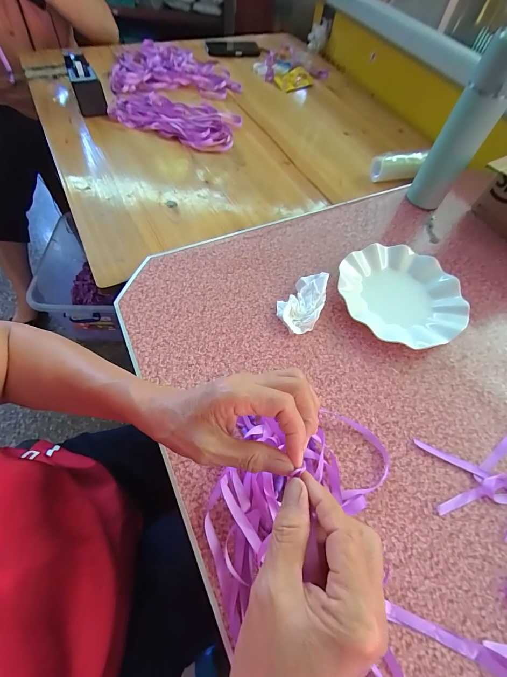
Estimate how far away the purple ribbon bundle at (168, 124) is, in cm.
71.9
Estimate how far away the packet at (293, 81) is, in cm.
85.1
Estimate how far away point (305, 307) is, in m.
0.42
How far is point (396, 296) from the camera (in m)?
0.44
